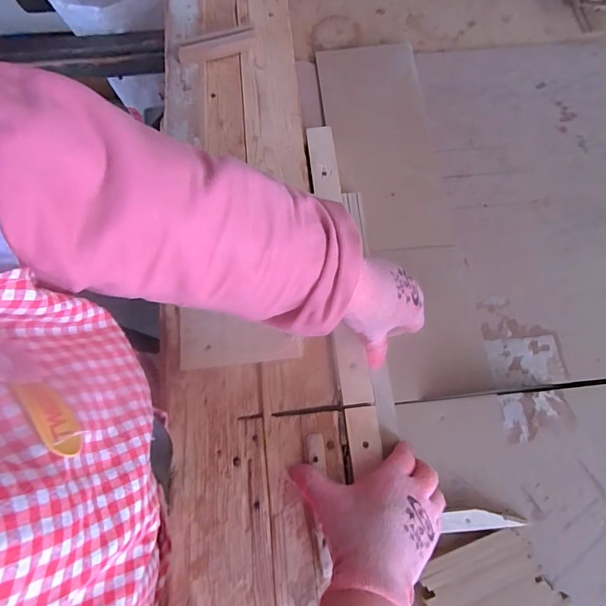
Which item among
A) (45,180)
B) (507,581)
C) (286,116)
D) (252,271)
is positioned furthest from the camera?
(286,116)

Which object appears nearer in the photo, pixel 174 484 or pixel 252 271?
pixel 252 271

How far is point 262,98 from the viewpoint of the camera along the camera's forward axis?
53.8 cm

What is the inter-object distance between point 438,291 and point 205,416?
0.297 m

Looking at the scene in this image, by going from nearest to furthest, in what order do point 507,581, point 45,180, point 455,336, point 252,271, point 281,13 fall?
point 45,180
point 252,271
point 507,581
point 455,336
point 281,13

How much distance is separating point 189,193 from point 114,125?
5.1cm

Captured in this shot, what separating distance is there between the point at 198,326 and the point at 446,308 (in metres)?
0.283

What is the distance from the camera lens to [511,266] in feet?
1.670

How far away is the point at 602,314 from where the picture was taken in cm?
49.3

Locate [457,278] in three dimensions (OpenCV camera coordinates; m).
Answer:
(0.186, -0.030, 0.504)

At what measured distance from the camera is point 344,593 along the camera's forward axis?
281mm

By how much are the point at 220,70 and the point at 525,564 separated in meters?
0.665

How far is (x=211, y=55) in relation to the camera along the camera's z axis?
0.561m

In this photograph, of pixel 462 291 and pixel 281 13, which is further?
pixel 281 13

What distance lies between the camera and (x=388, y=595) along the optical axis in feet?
0.921

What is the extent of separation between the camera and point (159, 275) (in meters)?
0.263

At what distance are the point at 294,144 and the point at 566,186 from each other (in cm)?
35.5

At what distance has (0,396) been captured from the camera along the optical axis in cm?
17.0

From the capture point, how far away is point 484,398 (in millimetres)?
459

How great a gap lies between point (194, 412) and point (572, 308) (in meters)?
0.446

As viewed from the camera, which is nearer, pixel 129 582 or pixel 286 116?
pixel 129 582

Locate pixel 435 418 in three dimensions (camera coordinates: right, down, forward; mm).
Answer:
(144, 124, 457)

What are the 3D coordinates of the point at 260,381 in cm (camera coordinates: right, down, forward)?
(-4.3, 8.0, 43.7)
